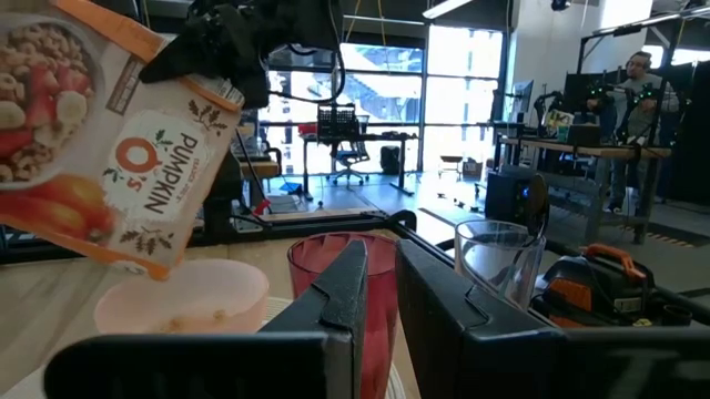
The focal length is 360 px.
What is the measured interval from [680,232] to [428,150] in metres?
2.91

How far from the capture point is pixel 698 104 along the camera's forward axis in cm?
343.5

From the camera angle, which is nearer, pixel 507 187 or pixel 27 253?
pixel 27 253

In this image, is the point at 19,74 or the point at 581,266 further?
the point at 581,266

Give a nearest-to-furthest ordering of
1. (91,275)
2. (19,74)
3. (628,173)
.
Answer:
(19,74) → (91,275) → (628,173)

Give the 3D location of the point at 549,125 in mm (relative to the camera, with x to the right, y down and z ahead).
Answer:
(1810, -674, 3264)

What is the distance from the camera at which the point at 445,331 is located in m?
0.07

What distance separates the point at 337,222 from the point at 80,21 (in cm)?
54.8

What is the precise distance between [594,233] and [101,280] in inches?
147.94

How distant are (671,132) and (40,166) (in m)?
4.29

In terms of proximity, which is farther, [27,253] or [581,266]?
[581,266]

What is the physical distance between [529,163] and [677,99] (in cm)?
126.2

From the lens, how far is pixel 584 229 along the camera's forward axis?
352.4cm

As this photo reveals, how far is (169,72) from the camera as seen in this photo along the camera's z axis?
359mm

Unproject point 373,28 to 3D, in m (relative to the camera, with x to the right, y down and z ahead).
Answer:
(0.333, -2.311, 4.880)

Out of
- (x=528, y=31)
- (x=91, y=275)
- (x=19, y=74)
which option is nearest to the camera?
(x=19, y=74)

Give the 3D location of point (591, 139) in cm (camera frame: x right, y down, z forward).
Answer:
(190.9, -48.3, 283.9)

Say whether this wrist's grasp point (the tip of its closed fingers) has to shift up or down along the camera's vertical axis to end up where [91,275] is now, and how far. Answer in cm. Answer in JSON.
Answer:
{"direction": "down", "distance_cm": 9.6}

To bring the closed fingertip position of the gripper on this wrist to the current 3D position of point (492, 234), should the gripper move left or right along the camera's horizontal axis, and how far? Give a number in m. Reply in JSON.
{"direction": "right", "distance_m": 0.138}

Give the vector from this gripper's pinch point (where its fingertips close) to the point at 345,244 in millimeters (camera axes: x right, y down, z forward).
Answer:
(-13, 17, 189)

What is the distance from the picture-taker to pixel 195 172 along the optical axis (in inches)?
14.75

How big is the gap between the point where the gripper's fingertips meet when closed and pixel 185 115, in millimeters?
331

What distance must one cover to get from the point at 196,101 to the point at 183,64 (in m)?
0.04

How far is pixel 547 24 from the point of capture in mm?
4645

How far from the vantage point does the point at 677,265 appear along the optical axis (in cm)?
288.6

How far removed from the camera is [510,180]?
373.0 centimetres

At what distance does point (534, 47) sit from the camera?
4762 millimetres
